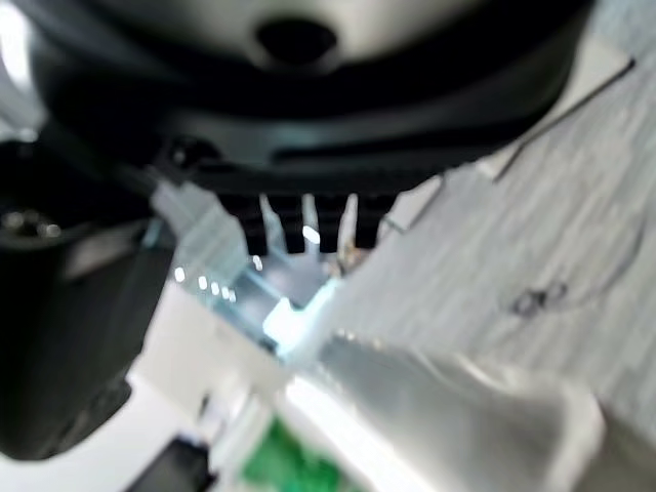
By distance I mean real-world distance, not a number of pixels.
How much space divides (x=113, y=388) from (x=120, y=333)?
25 mm

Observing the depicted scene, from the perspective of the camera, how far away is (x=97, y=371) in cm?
7.5

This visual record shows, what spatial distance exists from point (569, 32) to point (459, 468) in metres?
0.168

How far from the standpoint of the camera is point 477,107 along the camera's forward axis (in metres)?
0.052

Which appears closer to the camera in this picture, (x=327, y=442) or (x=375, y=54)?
(x=375, y=54)

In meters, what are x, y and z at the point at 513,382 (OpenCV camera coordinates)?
(0.098, 0.067, 0.162)

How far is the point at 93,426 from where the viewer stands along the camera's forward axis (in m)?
0.089

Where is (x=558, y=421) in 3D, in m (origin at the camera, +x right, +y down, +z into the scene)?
(0.094, 0.067, 0.124)

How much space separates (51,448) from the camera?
7.6 cm

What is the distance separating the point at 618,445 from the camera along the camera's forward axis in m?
0.108

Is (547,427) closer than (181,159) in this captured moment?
No

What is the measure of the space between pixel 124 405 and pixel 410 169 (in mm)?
112

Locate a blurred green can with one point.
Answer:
[288,467]

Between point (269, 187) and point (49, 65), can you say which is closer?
point (49, 65)

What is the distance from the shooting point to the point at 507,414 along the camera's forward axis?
0.147 meters

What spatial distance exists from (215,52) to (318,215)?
83 mm

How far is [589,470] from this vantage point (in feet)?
0.347

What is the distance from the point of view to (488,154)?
0.062 m
